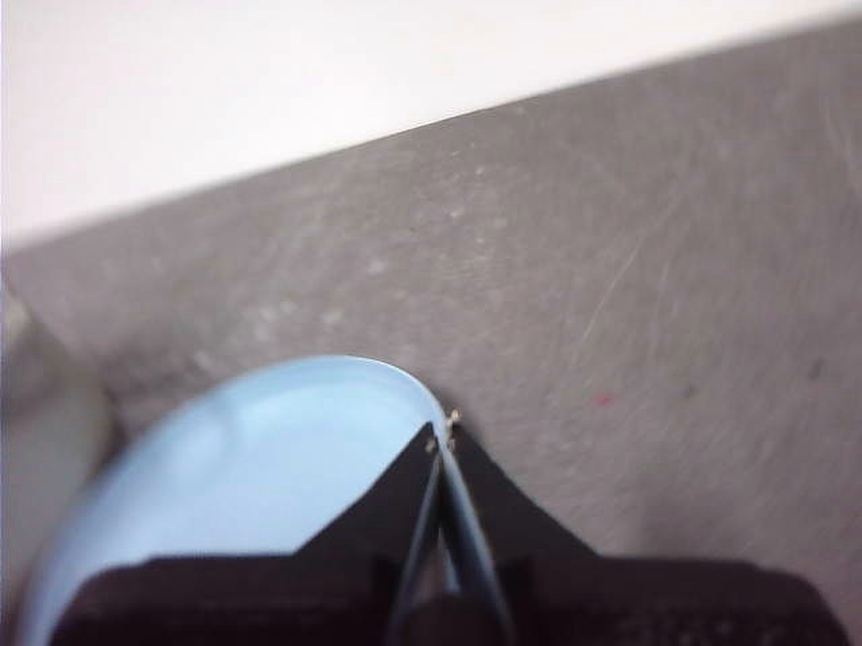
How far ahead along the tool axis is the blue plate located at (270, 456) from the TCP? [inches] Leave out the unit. 6.5
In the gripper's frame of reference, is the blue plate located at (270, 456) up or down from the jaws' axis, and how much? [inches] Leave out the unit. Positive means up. -4.6
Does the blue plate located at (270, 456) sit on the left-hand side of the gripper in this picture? Yes
